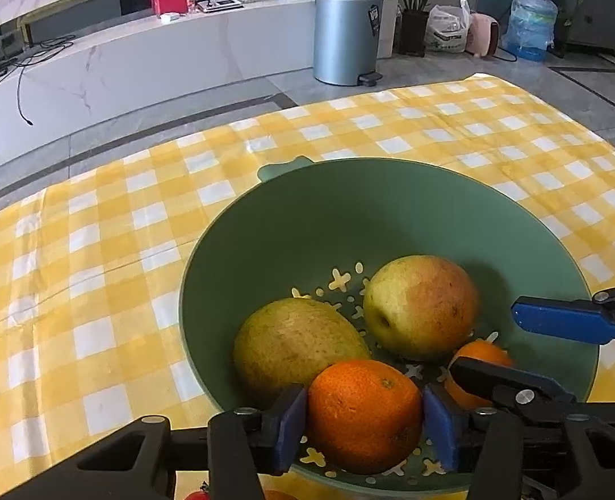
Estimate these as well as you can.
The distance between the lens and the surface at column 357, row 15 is 135.4 cm.
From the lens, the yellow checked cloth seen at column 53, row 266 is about 31.1 cm away.
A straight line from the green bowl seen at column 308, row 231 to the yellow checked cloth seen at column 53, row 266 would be 22.3 cm long.
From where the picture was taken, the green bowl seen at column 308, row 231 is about 26.0 cm away.
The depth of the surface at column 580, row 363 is 15.6 cm.
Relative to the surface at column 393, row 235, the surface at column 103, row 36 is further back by 103.6 cm.
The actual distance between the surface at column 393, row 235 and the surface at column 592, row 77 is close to 261.3 cm.
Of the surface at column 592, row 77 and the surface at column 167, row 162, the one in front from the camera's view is the surface at column 167, row 162.
